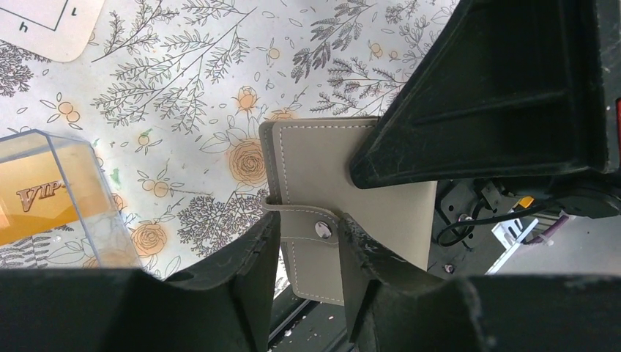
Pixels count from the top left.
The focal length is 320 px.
(1) Does the orange-yellow credit card at (37, 209) lie on the left-hand or right-hand side of the gripper?
Solution: I'd say left.
(2) is it lined up with the grey card holder at (311, 146) within 0.015 m or not
Solution: No.
(3) Along the direction of approach, how far does the orange-yellow credit card at (37, 209) lie ahead of the tips?
Solution: I'd say 0.048 m.
